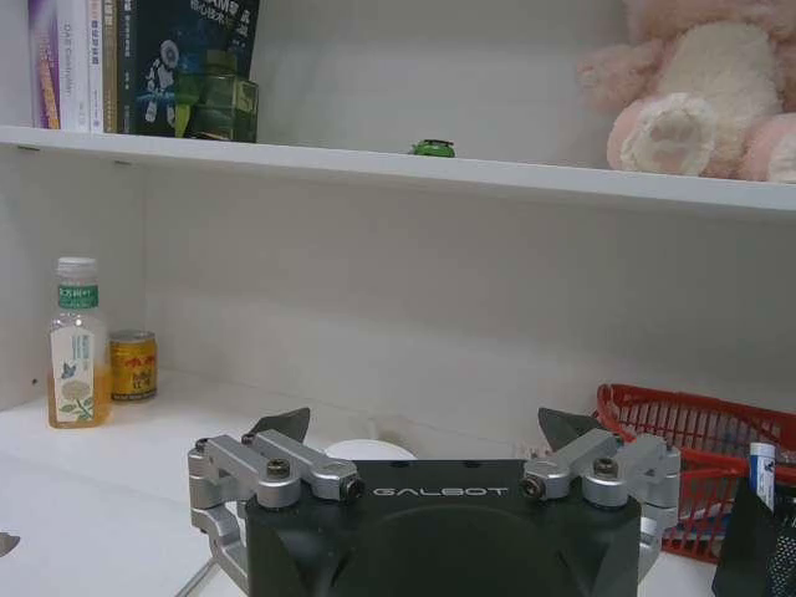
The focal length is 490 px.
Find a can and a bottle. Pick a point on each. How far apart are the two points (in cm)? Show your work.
Can: pixel (133, 348), depth ≈ 65.9 cm
Bottle: pixel (78, 382), depth ≈ 58.0 cm
Gap in the image plane ≈ 4.0 cm
Depth gap = 65.9 - 58.0 = 7.9 cm
Straight-line distance = √(gap in the image plane² + depth gap²) = √(4.0² + 7.9²) = 8.9 cm
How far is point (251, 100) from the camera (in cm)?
60.1
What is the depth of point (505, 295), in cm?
64.4
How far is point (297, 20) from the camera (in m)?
0.673
